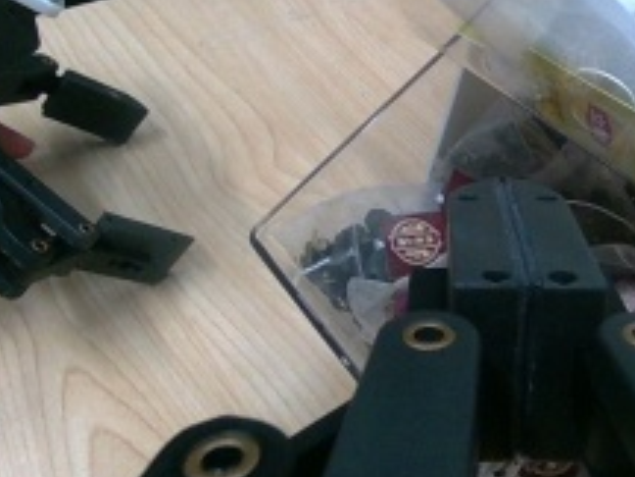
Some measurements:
Query: what is distance of the point at (x=271, y=340) to the camera
Roughly is fine. Use a full sentence.
Result: Looking through the camera, the point at (x=271, y=340) is about 0.26 m away.
Query: Which one's nearer, the point at (x=92, y=60) or the point at (x=1, y=63)? Use a full sentence.
Result: Between the point at (x=1, y=63) and the point at (x=92, y=60), the nearer to the camera turns out to be the point at (x=1, y=63).
Query: Taking 0.2 m as the threshold, is the point at (x=136, y=95) beyond it from the camera? Yes or no?
Result: yes
